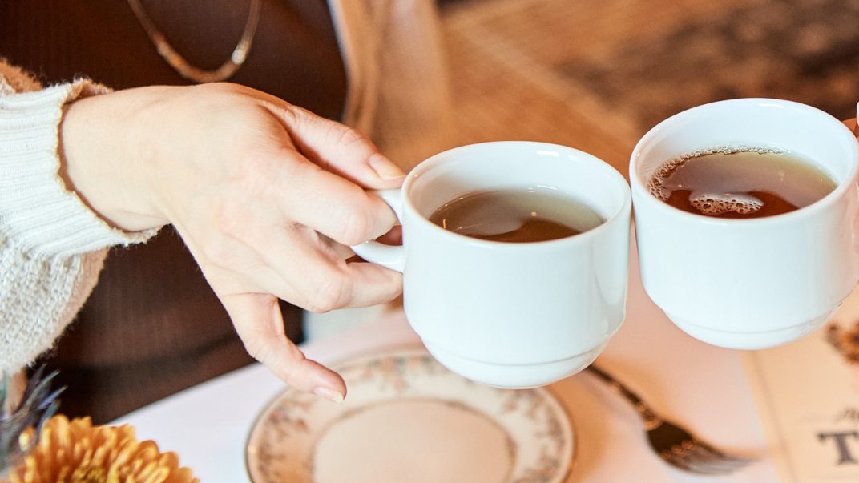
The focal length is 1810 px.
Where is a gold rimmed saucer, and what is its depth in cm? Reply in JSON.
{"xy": [409, 456], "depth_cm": 84.0}
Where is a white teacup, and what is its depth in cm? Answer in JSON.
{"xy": [756, 250], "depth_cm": 62.5}
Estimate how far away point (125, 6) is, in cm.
94.9
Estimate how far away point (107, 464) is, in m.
0.56
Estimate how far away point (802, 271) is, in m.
0.64
